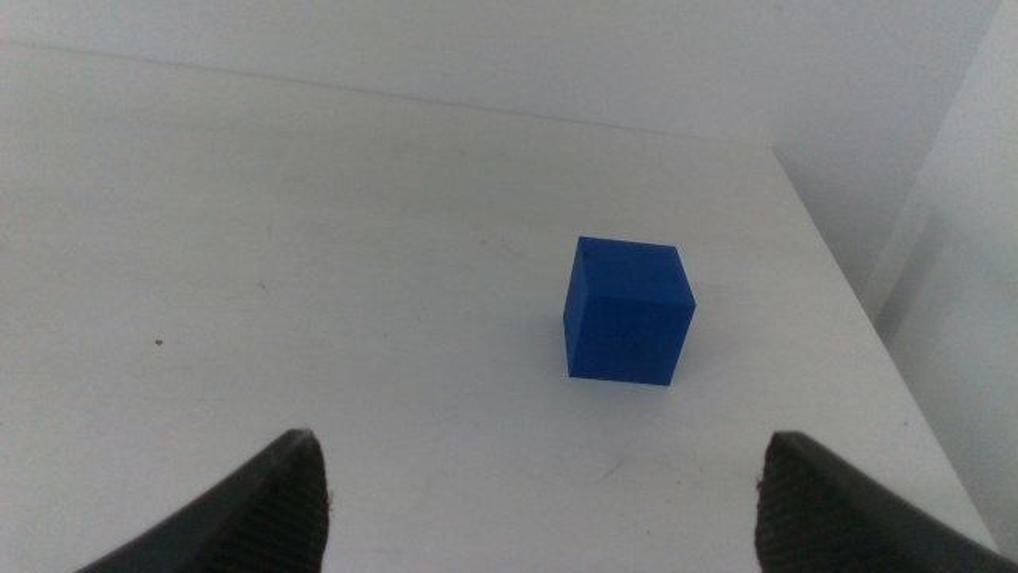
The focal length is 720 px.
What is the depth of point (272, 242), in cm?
41.9
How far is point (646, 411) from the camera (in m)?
0.348
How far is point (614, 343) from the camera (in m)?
0.345
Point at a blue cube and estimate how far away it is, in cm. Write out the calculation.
Pixel: (629, 309)
Edge pixels: (622, 380), (636, 242)
Size in the image = √((636 − 622)² + (380 − 242)²) = 139 px
Real size ≈ 7.0 cm
Distance = focal length × real size ÷ size in the image = 720 × 7.0 ÷ 139 = 36.3 cm
